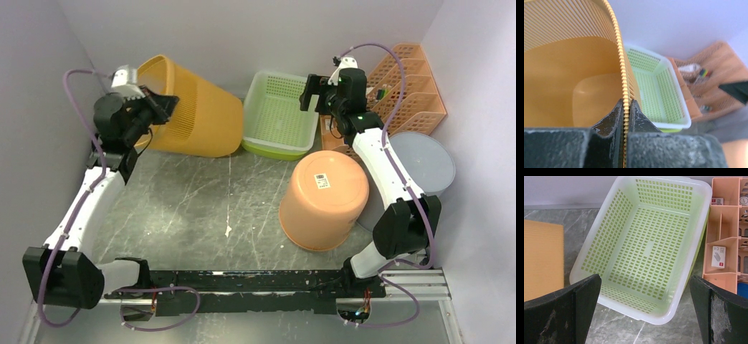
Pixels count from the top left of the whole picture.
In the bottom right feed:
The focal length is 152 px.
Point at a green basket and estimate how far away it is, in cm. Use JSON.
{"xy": [653, 228], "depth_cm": 46.7}
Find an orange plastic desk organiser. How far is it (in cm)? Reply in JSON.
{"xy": [744, 228], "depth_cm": 41.5}
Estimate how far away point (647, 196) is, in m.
0.46
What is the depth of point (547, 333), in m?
0.07
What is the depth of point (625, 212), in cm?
47.1
